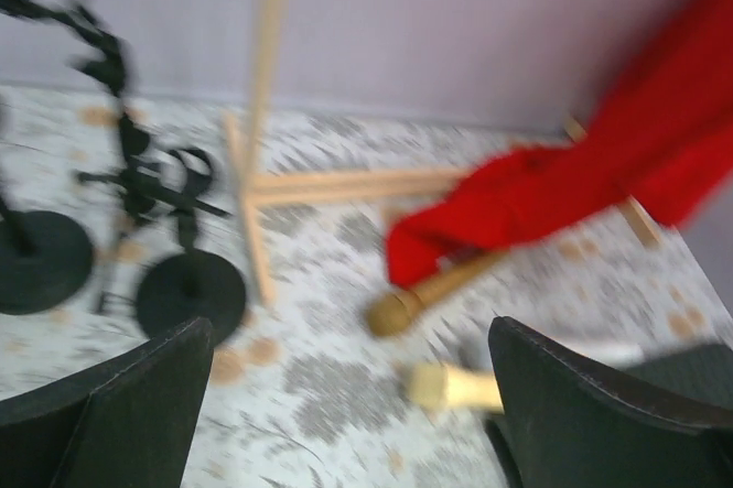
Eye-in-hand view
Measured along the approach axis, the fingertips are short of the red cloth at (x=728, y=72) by 30.6 cm.
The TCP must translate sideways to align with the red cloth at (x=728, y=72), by 32.0 cm right.
